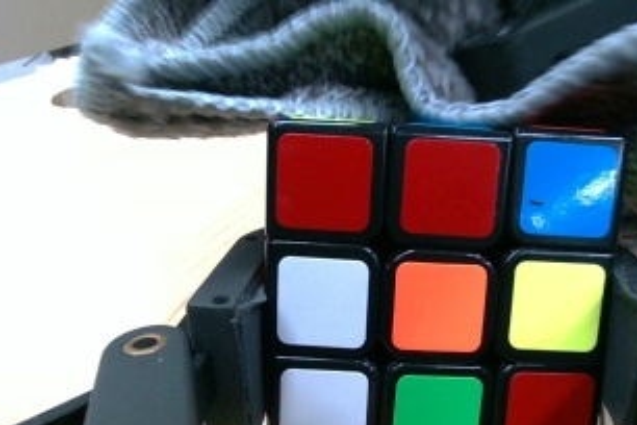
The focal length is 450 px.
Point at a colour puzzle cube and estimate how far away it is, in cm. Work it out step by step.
Position in the image: (438, 292)
Edge pixels: (268, 286), (607, 298)
Span in pixels = √((607 - 268)² + (298 - 286)²) = 339 px
Real span ≈ 6.2 cm
Depth = focal length · real span / span in pixels = 450 · 6.2 / 339 = 8.2 cm
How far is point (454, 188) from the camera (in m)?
0.078
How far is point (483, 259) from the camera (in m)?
0.081
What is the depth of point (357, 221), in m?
0.080
